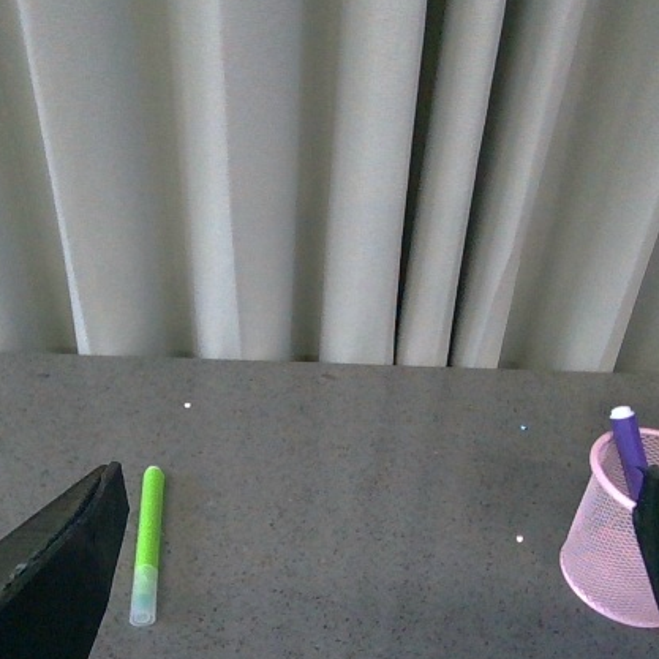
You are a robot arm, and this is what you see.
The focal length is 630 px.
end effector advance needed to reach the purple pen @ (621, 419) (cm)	24.7
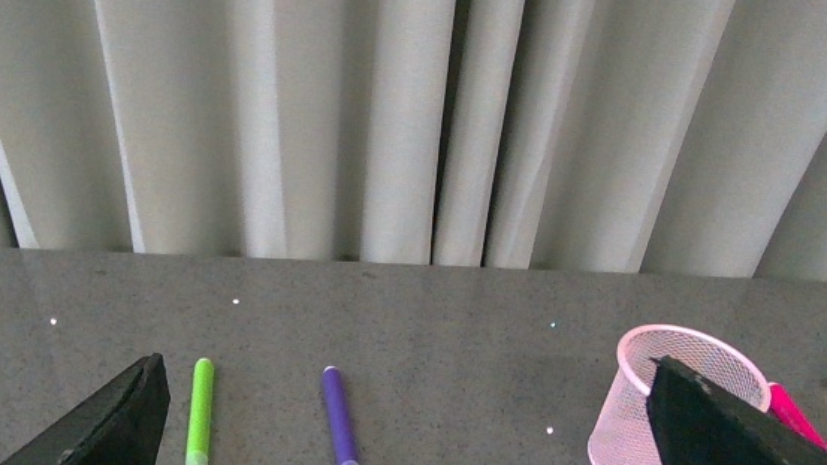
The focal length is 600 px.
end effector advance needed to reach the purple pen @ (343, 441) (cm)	22.8
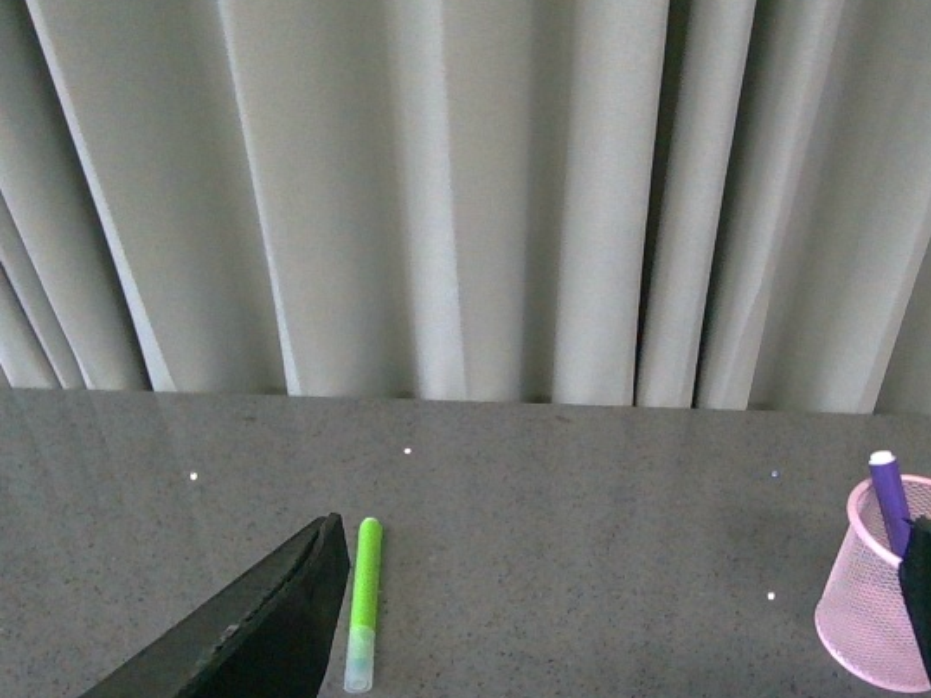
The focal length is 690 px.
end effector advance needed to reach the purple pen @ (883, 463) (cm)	24.7
